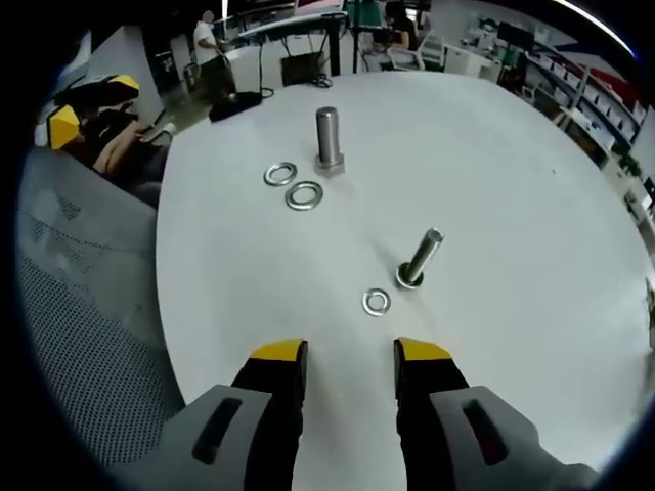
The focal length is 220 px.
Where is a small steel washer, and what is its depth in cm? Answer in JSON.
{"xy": [374, 311], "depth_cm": 14.2}
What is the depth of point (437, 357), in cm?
8.1
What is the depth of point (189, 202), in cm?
20.3
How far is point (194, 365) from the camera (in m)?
0.117
